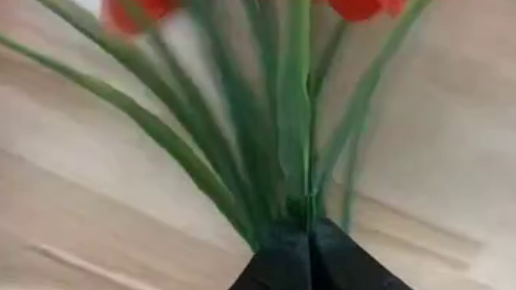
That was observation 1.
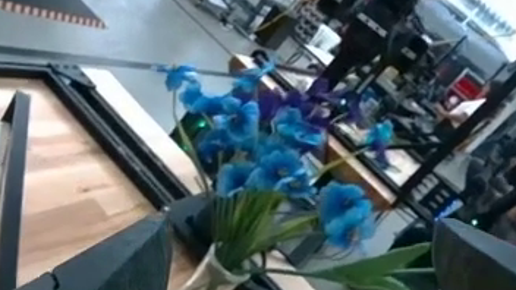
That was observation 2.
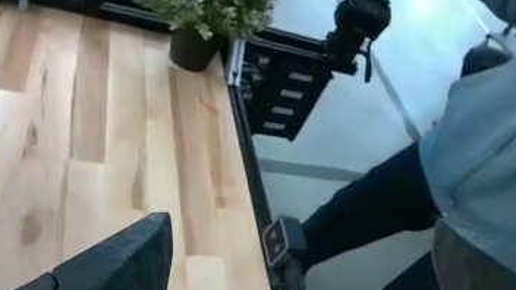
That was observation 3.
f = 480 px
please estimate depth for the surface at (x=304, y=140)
Roughly 225.9cm.

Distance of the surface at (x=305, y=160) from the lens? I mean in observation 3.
Roughly 215.6cm from the viewpoint.

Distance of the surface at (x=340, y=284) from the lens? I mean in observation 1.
I'd estimate 7.2cm.

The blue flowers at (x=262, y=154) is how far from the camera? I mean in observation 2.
The camera is 34.7cm from the blue flowers at (x=262, y=154).

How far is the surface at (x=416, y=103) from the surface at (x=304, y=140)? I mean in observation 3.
Somewhere around 106.3cm.

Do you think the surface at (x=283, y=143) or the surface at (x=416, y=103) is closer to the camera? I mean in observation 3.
That would be the surface at (x=283, y=143).

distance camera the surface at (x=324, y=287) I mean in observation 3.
Roughly 166.3cm.

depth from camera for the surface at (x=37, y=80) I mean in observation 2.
I'd estimate 75.9cm.

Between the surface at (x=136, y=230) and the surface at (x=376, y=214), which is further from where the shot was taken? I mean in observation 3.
the surface at (x=376, y=214)

